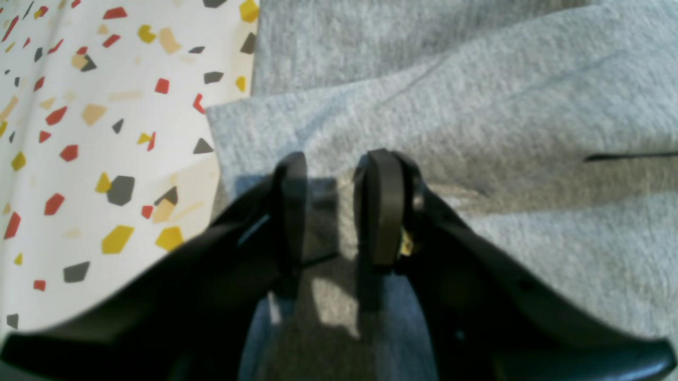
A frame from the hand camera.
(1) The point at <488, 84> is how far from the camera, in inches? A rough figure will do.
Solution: 5 in.
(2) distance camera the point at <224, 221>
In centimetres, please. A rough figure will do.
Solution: Somewhere near 8 cm.
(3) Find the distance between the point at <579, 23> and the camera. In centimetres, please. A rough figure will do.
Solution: About 12 cm.
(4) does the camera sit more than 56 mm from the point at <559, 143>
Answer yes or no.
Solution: yes
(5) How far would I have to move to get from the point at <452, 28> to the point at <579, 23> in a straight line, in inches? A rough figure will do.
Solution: About 2 in.
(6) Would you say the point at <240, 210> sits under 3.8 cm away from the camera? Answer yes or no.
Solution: no
